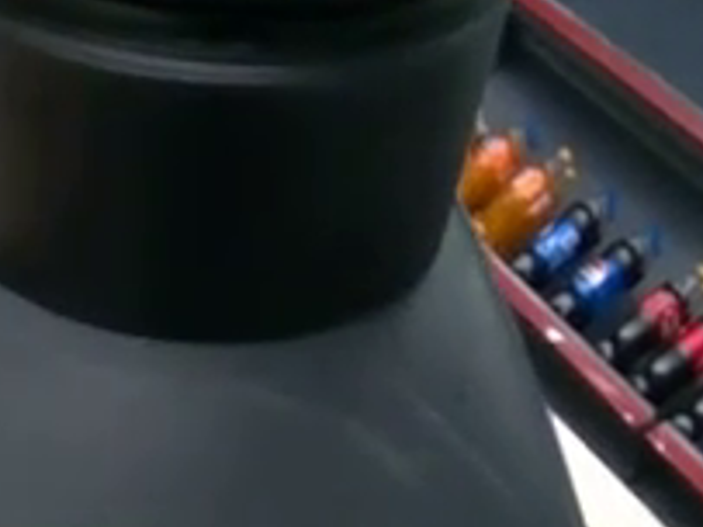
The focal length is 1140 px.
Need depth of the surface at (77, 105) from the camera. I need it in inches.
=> 2.5 inches
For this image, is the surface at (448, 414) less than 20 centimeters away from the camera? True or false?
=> True
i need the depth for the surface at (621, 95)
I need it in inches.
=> 95.4 inches
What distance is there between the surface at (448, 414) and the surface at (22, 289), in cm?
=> 2.7 centimeters
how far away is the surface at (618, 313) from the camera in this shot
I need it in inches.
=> 90.1 inches
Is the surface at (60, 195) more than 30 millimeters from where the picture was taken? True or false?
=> True
